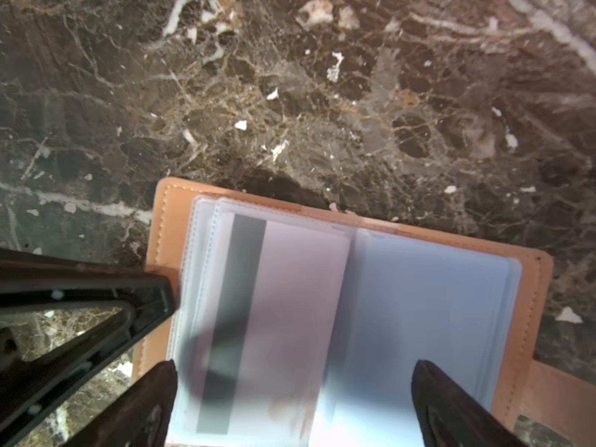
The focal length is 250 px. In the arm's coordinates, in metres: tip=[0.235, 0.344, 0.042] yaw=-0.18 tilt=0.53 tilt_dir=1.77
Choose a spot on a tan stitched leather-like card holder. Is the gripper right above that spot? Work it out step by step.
Tan stitched leather-like card holder: pixel (164, 232)
Where the gripper would land: (295, 359)
Offset right in the picture ≈ -0.066 m
Offset up in the picture ≈ 0.051 m
Picture right, in the arm's axes = (cos(yaw), sin(yaw)) = (cos(-0.18), sin(-0.18)) = (0.984, -0.179)
Picture up, in the arm's axes = (-sin(yaw), cos(yaw)) = (0.179, 0.984)
Move = offset right · picture right + offset up · picture up = -0.066 · (0.984, -0.179) + 0.051 · (0.179, 0.984) = (-0.056, 0.062) m
Target = tip + move = (0.235, 0.344) + (-0.056, 0.062) = (0.179, 0.406) m
Length of the move = √((-0.056)² + 0.062²) = 0.084 m
Lined up (within 0.02 m)? 0.084 ≥ 0.02, so no
